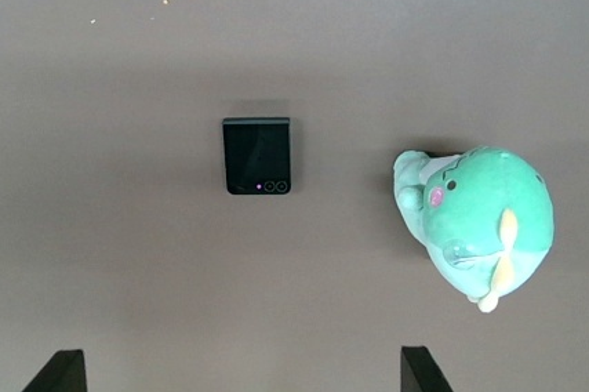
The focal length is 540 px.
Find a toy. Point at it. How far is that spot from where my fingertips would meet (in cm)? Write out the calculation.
Where the fingertips would meet: at (244, 358), depth ≈ 16.4 cm
Toy: at (476, 206), depth ≈ 40.7 cm
Ahead = object depth - fingertip depth = 40.7 - 16.4 = 24.3 cm
Right of the fingertips ≈ 16.2 cm
Down from the fingertips ≈ -2.7 cm
Straight-line distance = √(ahead² + right² + down²) = √(24.3² + 16.2² + (-2.7)²) = 29.3 cm
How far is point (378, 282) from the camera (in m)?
0.615
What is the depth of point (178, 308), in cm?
64.5
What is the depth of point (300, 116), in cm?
56.8
